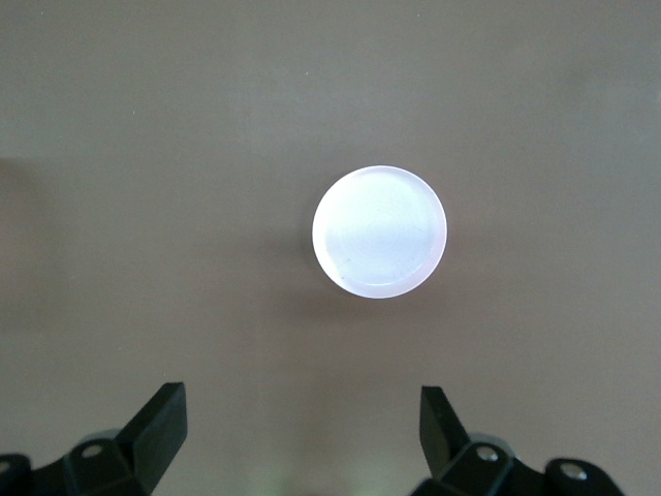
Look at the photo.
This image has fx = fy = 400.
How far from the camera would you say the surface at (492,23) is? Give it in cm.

Roughly 51 cm.

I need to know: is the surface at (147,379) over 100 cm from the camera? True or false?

false

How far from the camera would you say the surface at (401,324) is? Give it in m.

I'd say 0.60 m.

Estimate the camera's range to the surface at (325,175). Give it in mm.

Roughly 553 mm from the viewpoint.

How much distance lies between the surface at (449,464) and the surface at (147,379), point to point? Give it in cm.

Looks like 62 cm.

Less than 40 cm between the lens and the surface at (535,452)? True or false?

false

